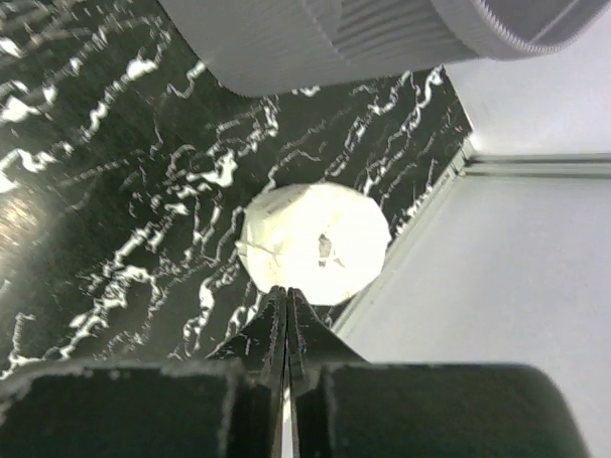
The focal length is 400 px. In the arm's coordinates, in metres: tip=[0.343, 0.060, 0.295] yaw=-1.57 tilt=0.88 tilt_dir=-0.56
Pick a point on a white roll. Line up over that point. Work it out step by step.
White roll: pixel (315, 242)
Spot straight below the gripper: (133, 228)
Error right in the image ≈ 0.149 m
Error up in the image ≈ -0.014 m
Image right, in the arm's axes = (cos(yaw), sin(yaw)) = (cos(-1.57), sin(-1.57)) = (0.001, -1.000)
Image up, in the arm's axes = (-sin(yaw), cos(yaw)) = (1.000, 0.001)
Move = error right × image right + error up × image up = 0.149 × (0.001, -1.000) + (-0.014) × (1.000, 0.001) = (-0.014, -0.149) m
Goal = tip + move = (0.343, 0.060) + (-0.014, -0.149) = (0.329, -0.089) m
Distance to move = √((-0.014)² + (-0.149)²) = 0.150 m
Lined up already (within 0.02 m)? 0.150 ≥ 0.02, so no
